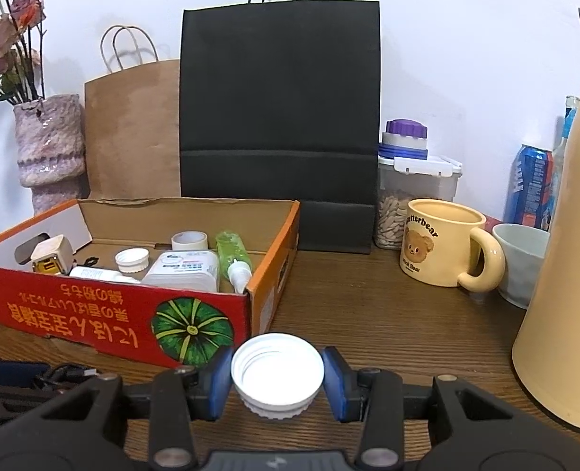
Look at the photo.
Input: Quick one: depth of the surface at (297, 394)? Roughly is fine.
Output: about 5 inches
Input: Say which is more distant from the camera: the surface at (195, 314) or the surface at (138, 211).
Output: the surface at (138, 211)
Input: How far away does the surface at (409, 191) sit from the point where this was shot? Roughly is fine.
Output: about 17 inches
